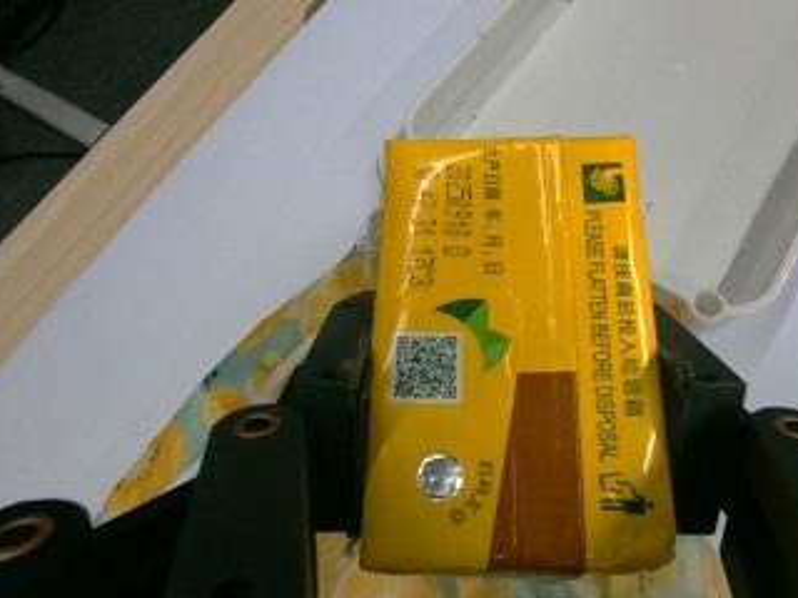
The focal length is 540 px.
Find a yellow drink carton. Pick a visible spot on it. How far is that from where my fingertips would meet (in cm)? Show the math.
Where the fingertips would meet: at (495, 330), depth ≈ 11.2 cm
Yellow drink carton: at (512, 362), depth ≈ 7.9 cm
Forward = object depth − fingertip depth = 7.9 − 11.2 = -3.3 cm
Right of the fingertips ≈ -0.1 cm
Down from the fingertips ≈ 0.3 cm
Total distance = √(forward² + right² + down²) = √((-3.3)² + (-0.1)² + 0.3²) = 3.3 cm
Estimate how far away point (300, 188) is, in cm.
33.0
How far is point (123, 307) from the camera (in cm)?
31.1
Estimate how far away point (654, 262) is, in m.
0.29
